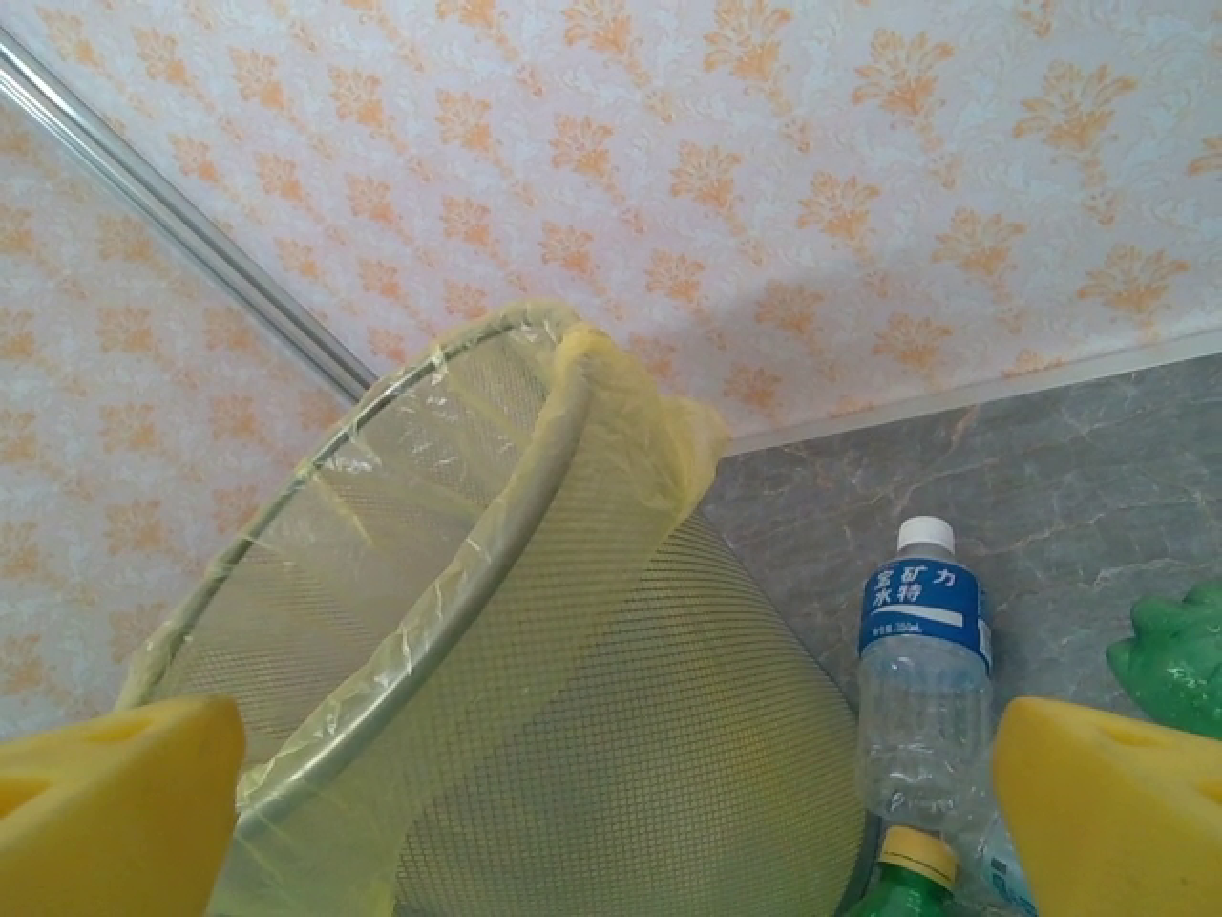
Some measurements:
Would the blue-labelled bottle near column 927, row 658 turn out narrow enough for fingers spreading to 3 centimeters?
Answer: No
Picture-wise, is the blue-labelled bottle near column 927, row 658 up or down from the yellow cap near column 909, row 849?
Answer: Up
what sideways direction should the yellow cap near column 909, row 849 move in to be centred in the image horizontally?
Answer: Left
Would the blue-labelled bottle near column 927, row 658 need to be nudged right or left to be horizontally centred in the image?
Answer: Left
